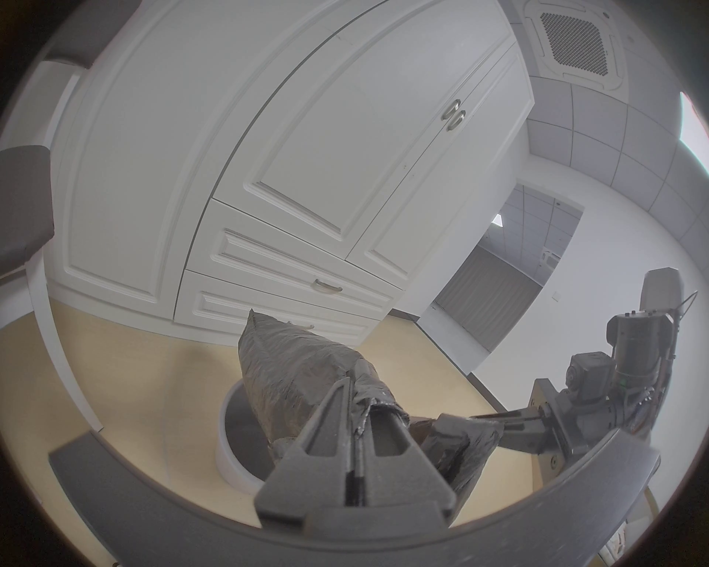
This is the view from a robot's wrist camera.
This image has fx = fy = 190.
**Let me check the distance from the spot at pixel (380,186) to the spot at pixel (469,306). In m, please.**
5.834 metres

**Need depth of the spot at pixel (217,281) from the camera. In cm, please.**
42.6 centimetres

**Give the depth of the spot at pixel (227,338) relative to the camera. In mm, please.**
543 millimetres

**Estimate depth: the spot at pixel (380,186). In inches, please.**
19.8 inches

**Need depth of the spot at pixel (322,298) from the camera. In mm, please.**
642 millimetres

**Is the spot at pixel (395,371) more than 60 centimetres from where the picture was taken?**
yes

